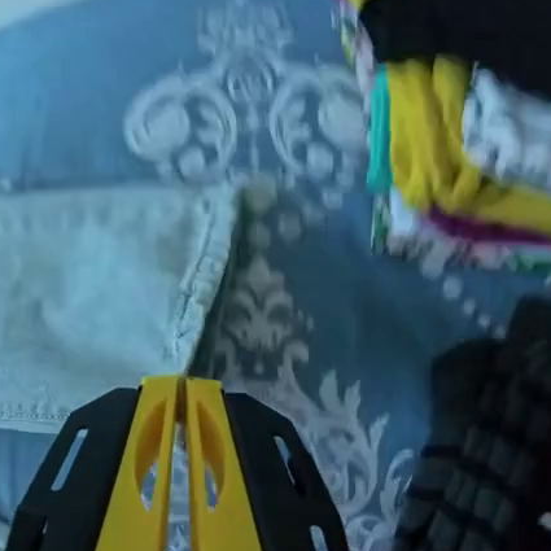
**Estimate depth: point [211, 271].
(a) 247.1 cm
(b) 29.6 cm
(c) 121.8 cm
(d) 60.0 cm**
(b)

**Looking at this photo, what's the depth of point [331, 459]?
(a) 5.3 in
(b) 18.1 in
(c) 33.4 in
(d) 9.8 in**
(d)

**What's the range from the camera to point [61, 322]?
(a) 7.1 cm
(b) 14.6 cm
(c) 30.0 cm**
(c)

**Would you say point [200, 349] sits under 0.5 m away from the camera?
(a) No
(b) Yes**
(b)

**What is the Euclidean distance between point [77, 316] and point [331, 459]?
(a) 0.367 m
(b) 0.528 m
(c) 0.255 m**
(c)

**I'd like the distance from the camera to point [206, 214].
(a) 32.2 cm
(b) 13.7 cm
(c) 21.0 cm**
(a)

